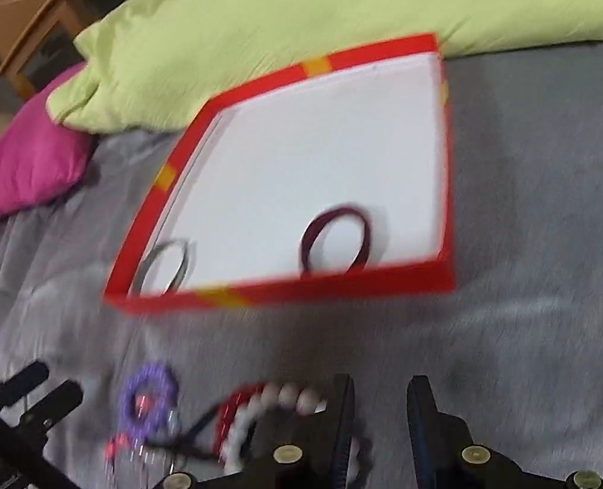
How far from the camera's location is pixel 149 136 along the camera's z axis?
53.3cm

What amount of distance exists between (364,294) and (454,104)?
0.183m

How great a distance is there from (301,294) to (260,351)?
4.1 cm

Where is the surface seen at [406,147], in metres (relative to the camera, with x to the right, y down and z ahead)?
(0.069, -0.068, 0.238)

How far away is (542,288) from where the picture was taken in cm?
14.3

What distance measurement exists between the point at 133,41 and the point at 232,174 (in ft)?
1.004

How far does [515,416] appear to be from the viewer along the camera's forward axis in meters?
0.116

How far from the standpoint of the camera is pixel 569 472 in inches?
3.61

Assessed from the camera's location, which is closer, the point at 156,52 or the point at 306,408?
the point at 306,408

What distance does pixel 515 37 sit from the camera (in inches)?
10.52

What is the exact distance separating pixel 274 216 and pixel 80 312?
0.823 feet

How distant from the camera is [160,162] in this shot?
454 millimetres

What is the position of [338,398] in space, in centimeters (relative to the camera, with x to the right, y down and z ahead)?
(1.0, 4.3, 9.7)

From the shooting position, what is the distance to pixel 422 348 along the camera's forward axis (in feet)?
0.506

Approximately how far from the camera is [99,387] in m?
0.252

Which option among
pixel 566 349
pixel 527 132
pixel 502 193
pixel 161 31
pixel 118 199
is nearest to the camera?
pixel 566 349

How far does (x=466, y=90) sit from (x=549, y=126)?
0.280ft

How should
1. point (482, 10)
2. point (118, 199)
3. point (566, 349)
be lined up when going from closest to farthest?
point (566, 349), point (482, 10), point (118, 199)

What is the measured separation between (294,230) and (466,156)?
12.3 centimetres

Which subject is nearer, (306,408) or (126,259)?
(306,408)

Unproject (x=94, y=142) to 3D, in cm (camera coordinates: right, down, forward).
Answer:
(-40.4, -20.2, 60.5)

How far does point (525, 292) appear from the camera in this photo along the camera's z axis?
146mm

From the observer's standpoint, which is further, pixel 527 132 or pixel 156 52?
pixel 156 52
